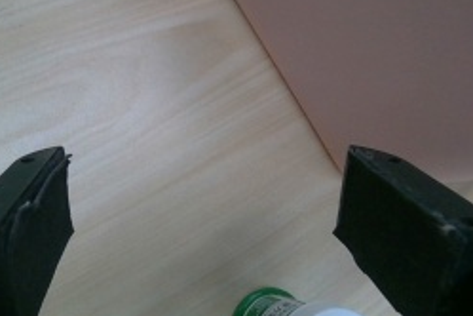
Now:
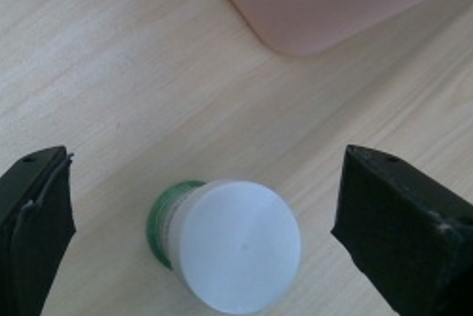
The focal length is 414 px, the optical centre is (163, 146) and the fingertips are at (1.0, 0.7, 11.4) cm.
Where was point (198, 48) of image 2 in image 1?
[286, 170]
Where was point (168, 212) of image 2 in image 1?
out of view
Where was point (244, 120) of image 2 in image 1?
[319, 237]
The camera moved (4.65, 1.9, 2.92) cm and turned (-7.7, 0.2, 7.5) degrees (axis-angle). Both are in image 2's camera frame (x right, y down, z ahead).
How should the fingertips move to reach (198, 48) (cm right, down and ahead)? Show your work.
In image 1: (286, 170)
Lens distortion: small
Without the rotation = (286, 170) rotated by (7.7, -0.2, -7.5) degrees = (283, 98)
Disparity in x = 283 − 198 = 85 px
Pixels from centre = 283 − 163 = 120 px
Depth = (focal length × move right − pixels from centre × move ahead) ÷ disparity = (414 × 4.65 − 120 × 2.92) ÷ 85 = (1925.1 − 350.4) ÷ 85 = 1574.7 ÷ 85 = 18.5 cm
Right of the camera = (x − centre x) × depth ÷ focal length = (198 − 163) × 18.5 ÷ 414 = 1.6 cm
Down from the camera = (y − centre y) × depth ÷ focal length = (48 − 146) × 18.5 ÷ 414 = -4.4 cm
Offset = (right, down, depth) − fingertips = (1.6, -4.4, 18.5) − (1.0, 0.7, 11.4) = (0.6, -5.1, 7.1) cm
Would the fingertips close on that exact spot? no
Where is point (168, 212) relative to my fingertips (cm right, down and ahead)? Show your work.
In image 1: out of view, so can't triangulate
Depth by eye ≈ 15.3 cm
Right of the camera = (x − centre x) × depth ÷ focal length = (168 − 163) × 15.3 ÷ 414 = 0.2 cm
Down from the camera = (y − centre y) × depth ÷ focal length = (212 − 146) × 15.3 ÷ 414 = 2.4 cm
Offset = (right, down, depth) − fingertips = (0.2, 2.4, 15.3) − (1.0, 0.7, 11.4) = (-0.8, 1.7, 3.9) cm
Would the fingertips close on that exact spot? no
